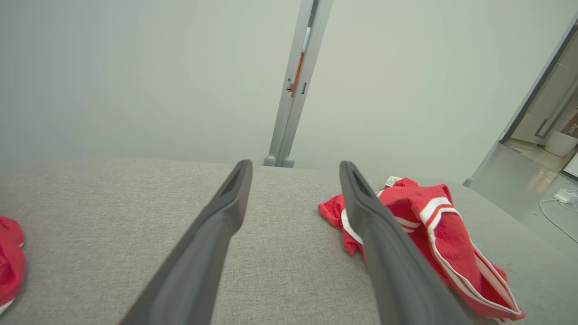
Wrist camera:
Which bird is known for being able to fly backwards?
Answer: The hummingbird
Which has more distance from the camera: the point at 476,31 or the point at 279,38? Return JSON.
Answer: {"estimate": "point at 476,31"}
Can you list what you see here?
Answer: Red and white cloth, a grey fabric surface, pale panels, a metal strip, gripper fingers, a floor
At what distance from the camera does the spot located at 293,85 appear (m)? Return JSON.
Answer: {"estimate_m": 0.664}
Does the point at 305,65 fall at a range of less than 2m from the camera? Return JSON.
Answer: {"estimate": true}
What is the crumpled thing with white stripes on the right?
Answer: A red piece of fabric, maybe clothing
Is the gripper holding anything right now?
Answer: No, its fingers are open and empty
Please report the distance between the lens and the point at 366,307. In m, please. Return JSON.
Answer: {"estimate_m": 0.230}
